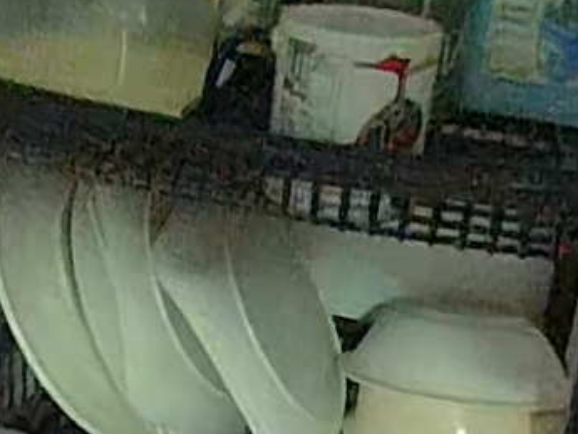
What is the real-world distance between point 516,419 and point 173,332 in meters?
0.231

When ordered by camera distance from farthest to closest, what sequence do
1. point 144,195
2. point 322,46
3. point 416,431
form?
point 416,431 > point 144,195 > point 322,46

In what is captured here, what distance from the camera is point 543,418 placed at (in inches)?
26.55

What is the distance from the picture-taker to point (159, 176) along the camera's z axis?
0.615m

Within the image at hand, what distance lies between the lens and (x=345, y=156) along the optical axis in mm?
492

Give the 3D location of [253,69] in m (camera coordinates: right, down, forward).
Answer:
(-0.018, -0.075, 0.515)

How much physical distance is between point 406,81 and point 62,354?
0.308m

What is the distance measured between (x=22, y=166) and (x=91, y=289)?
9.0cm

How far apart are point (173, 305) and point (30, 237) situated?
10.3cm

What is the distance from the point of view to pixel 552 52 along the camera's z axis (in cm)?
62.3

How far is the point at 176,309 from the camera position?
65.0 centimetres

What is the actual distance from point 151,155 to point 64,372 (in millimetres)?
164

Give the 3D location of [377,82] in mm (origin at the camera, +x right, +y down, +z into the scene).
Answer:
(42, -64, 487)

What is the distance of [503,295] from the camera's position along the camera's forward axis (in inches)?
30.26

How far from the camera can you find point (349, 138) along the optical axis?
19.97 inches

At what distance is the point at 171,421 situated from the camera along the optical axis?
2.192 ft

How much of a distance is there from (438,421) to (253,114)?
26.1 cm

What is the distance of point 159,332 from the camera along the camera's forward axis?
65.2 cm

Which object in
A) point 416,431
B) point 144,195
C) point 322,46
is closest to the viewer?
point 322,46

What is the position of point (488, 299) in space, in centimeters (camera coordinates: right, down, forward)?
(14.8, 6.1, 77.1)

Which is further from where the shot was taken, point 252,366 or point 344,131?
point 252,366

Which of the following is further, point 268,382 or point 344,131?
point 268,382

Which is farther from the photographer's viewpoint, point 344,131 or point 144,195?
point 144,195
